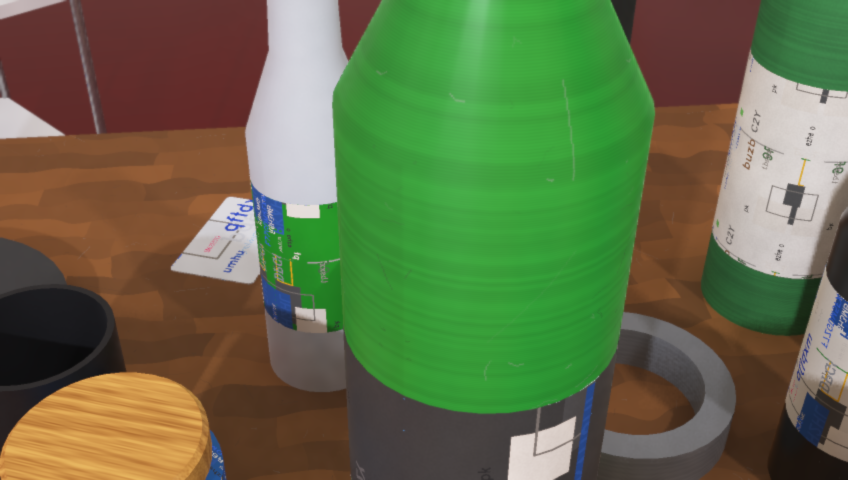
**Question:** Taking 12 in as the threshold, is the card seen at [224, 245] beyond it from the camera?
**Answer:** Yes

**Question:** Estimate, in the real 3D scene, the distance from the card seen at [224, 245] to the point at [672, 83].
**Answer:** 73.4 in

**Question:** What's the distance to the point at [400, 435] from the camera position?
**Answer:** 11.5 in

**Question:** For this image, determine the depth of the point at [316, 19].
**Answer:** 16.0 in

